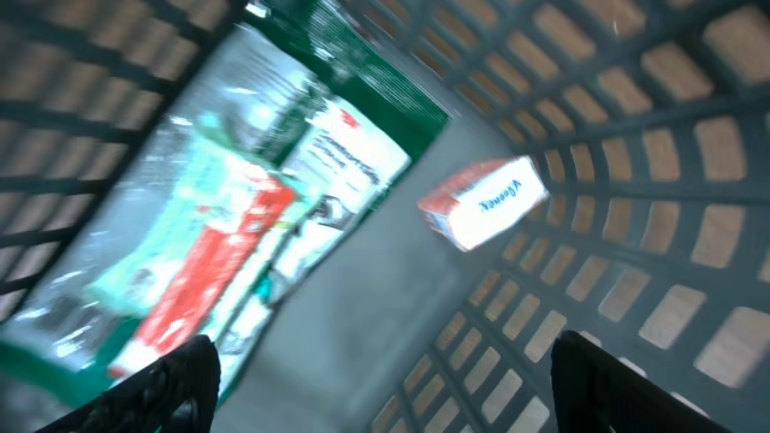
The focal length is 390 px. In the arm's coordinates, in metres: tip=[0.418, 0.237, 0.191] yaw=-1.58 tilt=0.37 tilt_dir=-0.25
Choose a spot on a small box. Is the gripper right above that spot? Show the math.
Small box: at (485, 199)
Spot straight below the gripper: (361, 241)
Offset right in the image: about 0.060 m
Offset up in the image: about 0.034 m
Image right, in the arm's axes = (cos(yaw), sin(yaw)) = (cos(-1.58), sin(-1.58)) = (-0.009, -1.000)
Image up, in the arm's axes = (-sin(yaw), cos(yaw)) = (1.000, -0.009)
Move = offset right * image right + offset up * image up = 0.060 * (-0.009, -1.000) + 0.034 * (1.000, -0.009) = (0.033, -0.060) m
Goal = tip + move = (0.418, 0.237) + (0.033, -0.060) = (0.451, 0.177) m
Length of the move = sqrt(0.033^2 + (-0.060)^2) = 0.068 m
Lined up (within 0.02 m)? 0.068 >= 0.02, so no
